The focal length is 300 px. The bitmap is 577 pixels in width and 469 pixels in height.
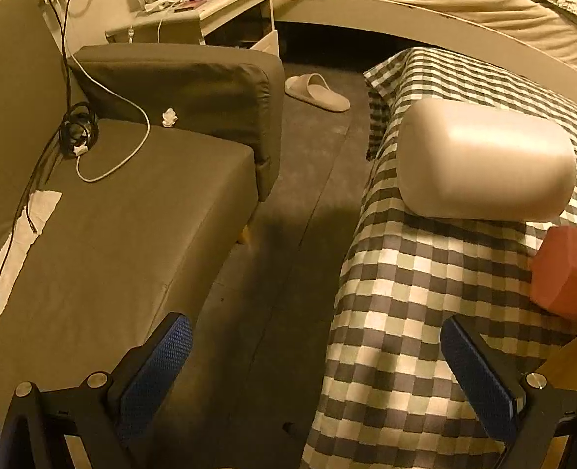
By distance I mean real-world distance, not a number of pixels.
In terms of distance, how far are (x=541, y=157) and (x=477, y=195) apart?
46mm

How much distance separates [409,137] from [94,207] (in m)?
0.527

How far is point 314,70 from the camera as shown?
3.793 ft

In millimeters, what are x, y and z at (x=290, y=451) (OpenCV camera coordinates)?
(-7, 456, 519)

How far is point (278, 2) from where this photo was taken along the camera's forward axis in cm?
88.0

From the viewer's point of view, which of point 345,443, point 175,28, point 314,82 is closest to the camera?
point 345,443

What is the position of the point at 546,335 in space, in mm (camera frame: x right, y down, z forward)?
(150, 62, 123)

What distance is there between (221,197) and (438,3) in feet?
3.172

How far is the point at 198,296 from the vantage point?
487 mm

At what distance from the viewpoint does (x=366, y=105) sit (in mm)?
1017

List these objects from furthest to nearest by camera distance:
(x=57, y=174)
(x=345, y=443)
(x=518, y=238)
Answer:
(x=57, y=174), (x=518, y=238), (x=345, y=443)

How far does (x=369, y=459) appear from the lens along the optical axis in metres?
0.107

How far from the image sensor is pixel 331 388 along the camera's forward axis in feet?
0.429

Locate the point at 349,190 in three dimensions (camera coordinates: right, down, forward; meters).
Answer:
(0.168, -0.124, 0.829)

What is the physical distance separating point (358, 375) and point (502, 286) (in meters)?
0.099

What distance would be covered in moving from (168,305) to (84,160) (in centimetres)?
40.3

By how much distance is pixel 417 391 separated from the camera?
0.121 meters

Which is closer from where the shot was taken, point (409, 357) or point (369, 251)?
point (409, 357)

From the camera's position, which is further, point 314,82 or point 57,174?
point 314,82

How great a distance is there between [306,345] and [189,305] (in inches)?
11.55

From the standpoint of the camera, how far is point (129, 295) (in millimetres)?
387

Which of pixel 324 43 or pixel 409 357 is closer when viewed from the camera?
pixel 409 357

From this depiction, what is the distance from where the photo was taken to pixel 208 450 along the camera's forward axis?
52.1 centimetres
